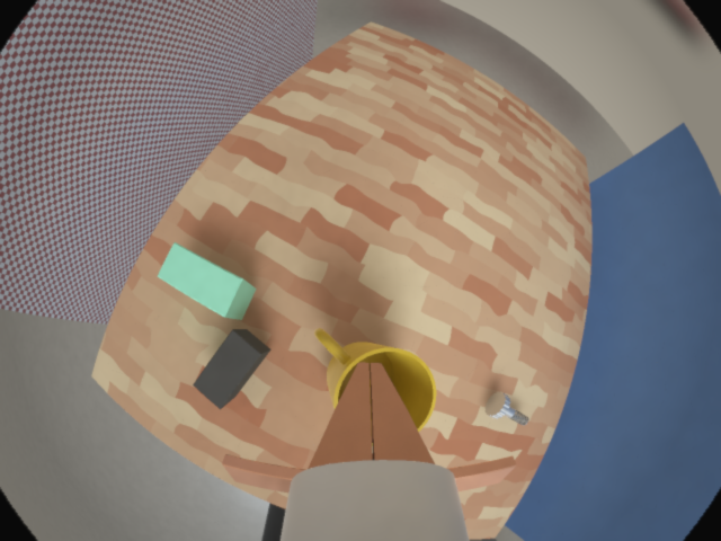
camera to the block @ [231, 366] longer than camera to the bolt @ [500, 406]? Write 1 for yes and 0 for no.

0

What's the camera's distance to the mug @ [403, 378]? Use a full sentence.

Relative to the camera, the mug @ [403, 378] sits at a depth of 0.265 m.

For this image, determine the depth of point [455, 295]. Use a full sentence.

The distance from the camera to point [455, 295] is 0.341 m.

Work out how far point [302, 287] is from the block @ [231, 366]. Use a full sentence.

The segment joining point [302, 287] and the block @ [231, 366] has a length of 0.126 m.

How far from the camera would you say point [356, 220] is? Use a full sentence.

The range from the camera to point [356, 220] is 0.339 m.

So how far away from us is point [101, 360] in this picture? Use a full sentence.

Seen from the camera, point [101, 360] lies at a depth of 0.227 m.

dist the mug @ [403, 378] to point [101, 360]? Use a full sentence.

A string stretched from the mug @ [403, 378] to point [101, 360] would measure 0.420 m.

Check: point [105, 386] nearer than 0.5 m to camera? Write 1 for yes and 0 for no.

1

